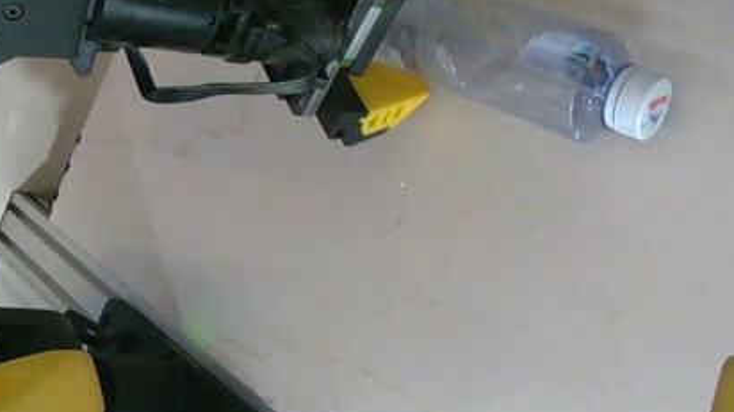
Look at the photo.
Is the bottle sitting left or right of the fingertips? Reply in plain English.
To reach the bottle, the hand has to go right.
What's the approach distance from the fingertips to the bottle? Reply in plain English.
Projected onto the approach axis, the distance from the fingertips to the bottle comes to 25.3 cm.
